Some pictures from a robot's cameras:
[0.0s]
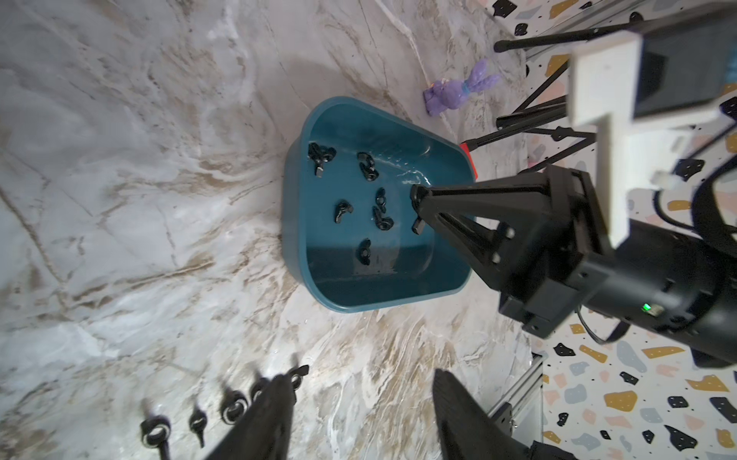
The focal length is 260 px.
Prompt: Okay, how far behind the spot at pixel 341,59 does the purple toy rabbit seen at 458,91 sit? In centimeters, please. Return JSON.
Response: {"estimate_cm": 4.8}

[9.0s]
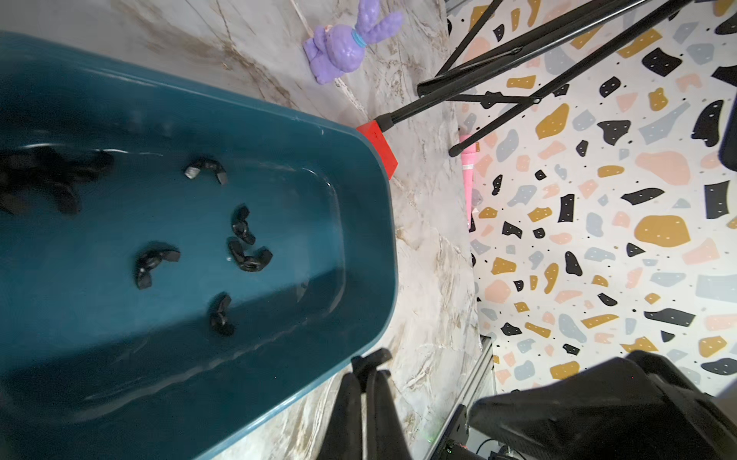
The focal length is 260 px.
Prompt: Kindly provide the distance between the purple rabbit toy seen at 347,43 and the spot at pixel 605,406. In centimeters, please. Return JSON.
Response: {"estimate_cm": 26.8}

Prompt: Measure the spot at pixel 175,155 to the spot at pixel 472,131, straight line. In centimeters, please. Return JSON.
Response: {"estimate_cm": 54.2}

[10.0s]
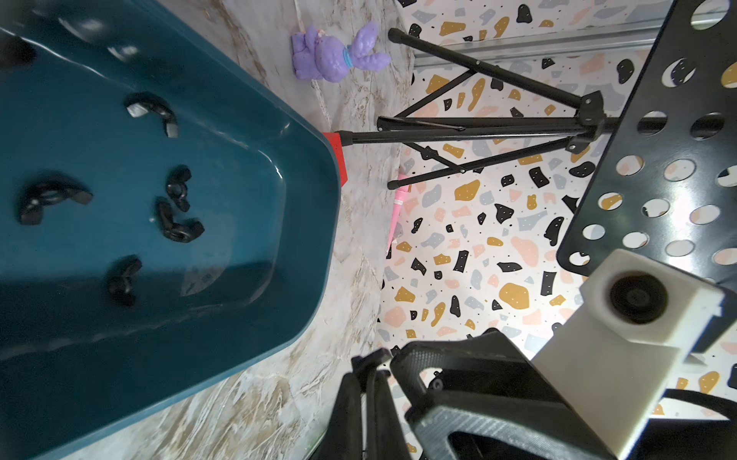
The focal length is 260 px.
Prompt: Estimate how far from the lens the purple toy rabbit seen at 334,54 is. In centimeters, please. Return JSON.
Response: {"estimate_cm": 22.4}

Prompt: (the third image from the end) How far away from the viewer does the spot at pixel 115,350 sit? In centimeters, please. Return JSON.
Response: {"estimate_cm": 17.0}

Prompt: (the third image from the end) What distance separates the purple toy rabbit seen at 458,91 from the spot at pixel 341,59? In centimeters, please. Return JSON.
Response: {"estimate_cm": 15.1}

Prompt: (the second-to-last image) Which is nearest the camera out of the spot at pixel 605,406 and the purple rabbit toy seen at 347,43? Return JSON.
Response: {"estimate": "spot at pixel 605,406"}

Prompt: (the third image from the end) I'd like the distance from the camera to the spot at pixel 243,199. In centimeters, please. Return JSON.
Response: {"estimate_cm": 21.8}

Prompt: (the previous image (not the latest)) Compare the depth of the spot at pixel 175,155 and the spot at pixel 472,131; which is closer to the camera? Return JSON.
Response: {"estimate": "spot at pixel 175,155"}

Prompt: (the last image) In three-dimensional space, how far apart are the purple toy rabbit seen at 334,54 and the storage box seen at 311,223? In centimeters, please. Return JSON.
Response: {"estimate_cm": 14.0}

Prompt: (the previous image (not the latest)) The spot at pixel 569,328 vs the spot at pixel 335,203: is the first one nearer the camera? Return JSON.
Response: {"estimate": false}

